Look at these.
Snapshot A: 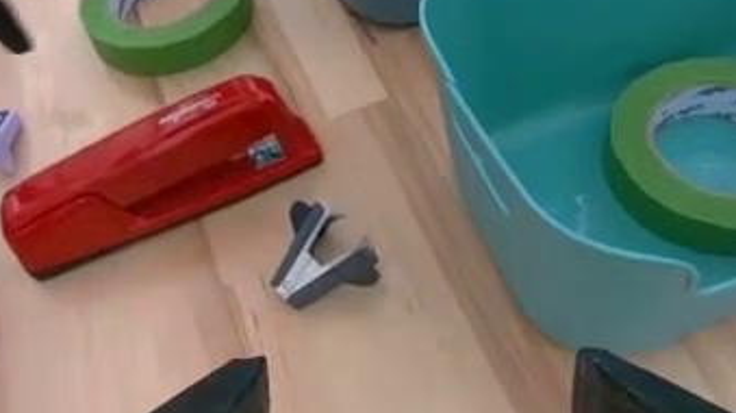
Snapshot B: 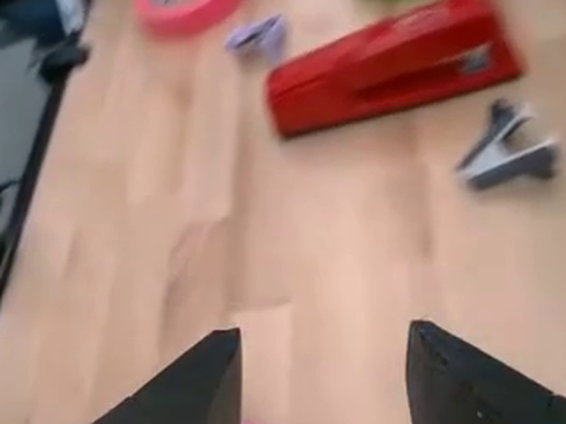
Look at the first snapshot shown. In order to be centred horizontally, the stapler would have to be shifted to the right.
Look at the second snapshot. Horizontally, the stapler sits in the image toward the right.
